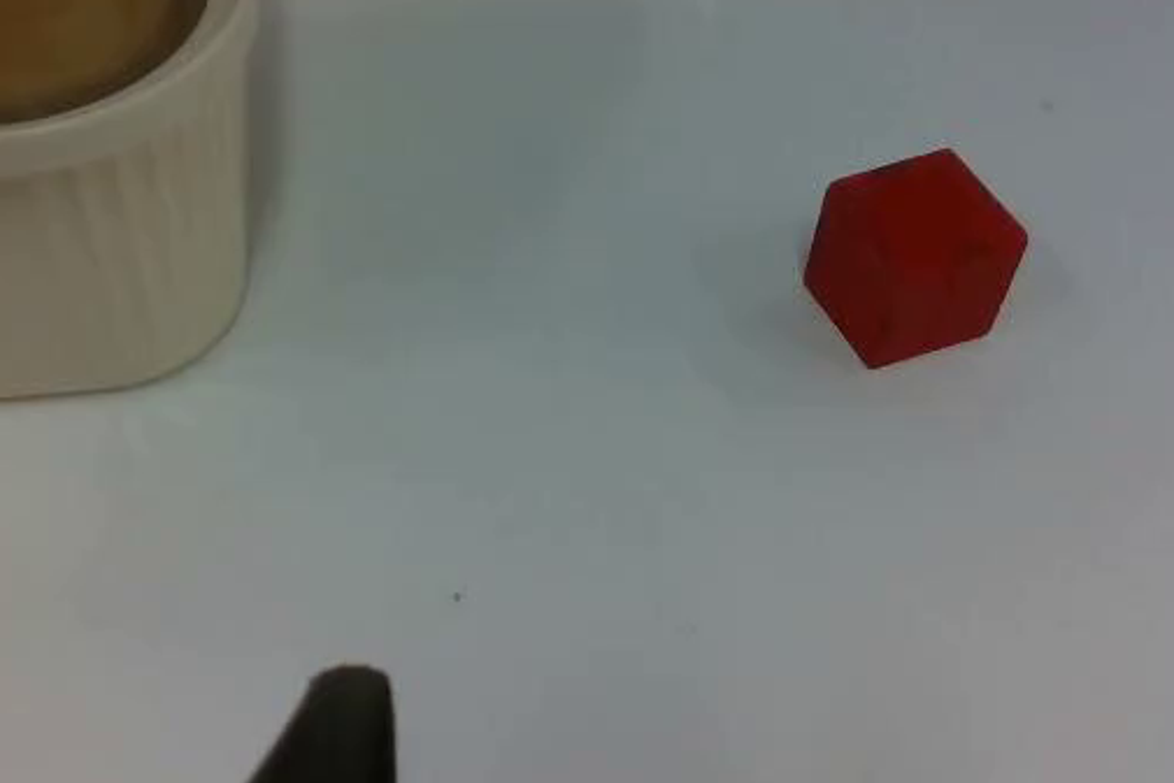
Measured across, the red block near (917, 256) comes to 7.8 centimeters.
